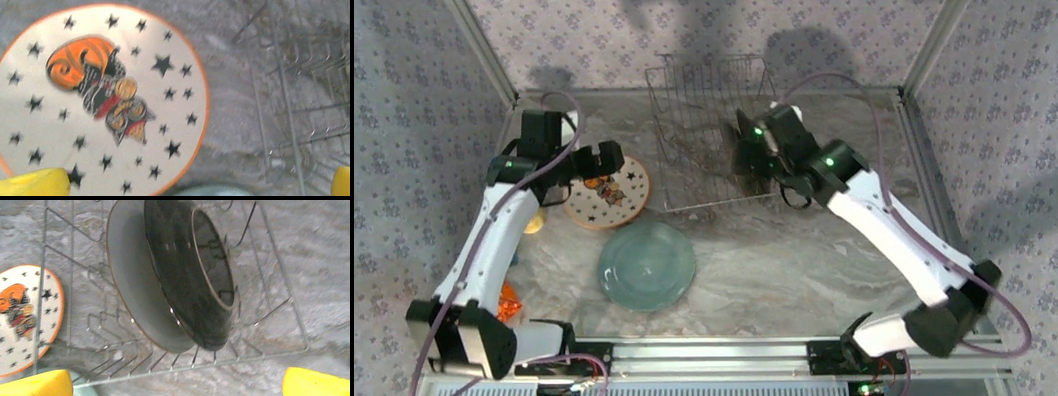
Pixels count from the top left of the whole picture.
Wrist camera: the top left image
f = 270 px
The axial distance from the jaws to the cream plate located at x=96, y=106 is 17.5 centimetres.
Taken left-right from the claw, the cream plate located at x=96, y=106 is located 11.1 centimetres left.
